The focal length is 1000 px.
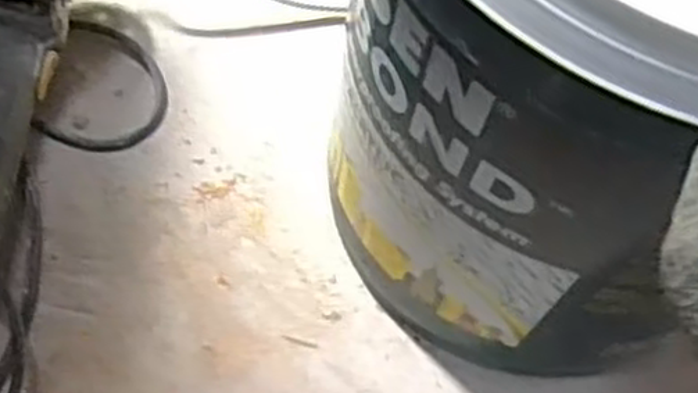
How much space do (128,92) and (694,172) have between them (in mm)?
429

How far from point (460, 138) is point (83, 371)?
0.898ft

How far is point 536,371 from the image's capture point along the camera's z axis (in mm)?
606

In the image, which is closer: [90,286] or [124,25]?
[90,286]

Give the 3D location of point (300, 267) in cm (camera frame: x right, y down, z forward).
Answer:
(-3.1, 4.5, 62.9)

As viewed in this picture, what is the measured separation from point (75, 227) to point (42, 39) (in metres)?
0.120

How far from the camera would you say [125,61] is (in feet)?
2.256

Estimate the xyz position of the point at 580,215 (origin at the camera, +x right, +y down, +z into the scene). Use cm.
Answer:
(9.4, 0.9, 43.0)

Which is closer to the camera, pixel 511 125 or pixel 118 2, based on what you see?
pixel 511 125

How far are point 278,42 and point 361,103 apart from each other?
0.221 metres

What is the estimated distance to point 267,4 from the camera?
0.727m

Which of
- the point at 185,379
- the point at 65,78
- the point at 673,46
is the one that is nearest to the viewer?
the point at 673,46

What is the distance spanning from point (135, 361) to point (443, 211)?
8.41 inches

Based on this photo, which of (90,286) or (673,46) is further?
(90,286)

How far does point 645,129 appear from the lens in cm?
35.5

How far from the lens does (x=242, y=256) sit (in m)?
0.628

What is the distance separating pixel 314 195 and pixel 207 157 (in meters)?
0.075

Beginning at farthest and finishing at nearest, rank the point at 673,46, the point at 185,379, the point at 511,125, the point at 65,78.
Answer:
1. the point at 65,78
2. the point at 185,379
3. the point at 511,125
4. the point at 673,46

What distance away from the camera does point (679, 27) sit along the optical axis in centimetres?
32.6

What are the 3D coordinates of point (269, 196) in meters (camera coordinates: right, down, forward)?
(-0.052, 0.000, 0.654)

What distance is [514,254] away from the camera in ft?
1.600

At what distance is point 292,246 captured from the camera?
637 millimetres

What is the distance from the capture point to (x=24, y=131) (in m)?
0.615
